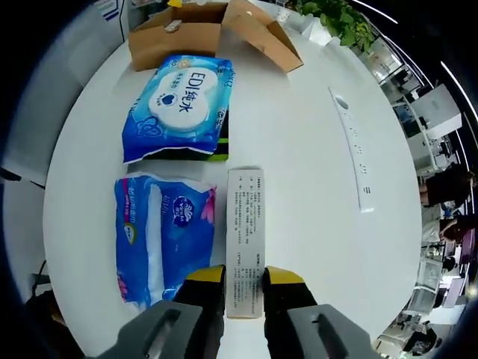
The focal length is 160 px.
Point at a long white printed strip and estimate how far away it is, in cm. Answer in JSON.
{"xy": [246, 218], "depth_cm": 11.3}
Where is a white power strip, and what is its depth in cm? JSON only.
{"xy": [351, 126], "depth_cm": 27.0}
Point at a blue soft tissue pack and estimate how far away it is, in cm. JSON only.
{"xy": [178, 112], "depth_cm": 13.8}
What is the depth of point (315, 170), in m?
0.213
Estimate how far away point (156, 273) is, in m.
0.090
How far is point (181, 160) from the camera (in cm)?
16.8
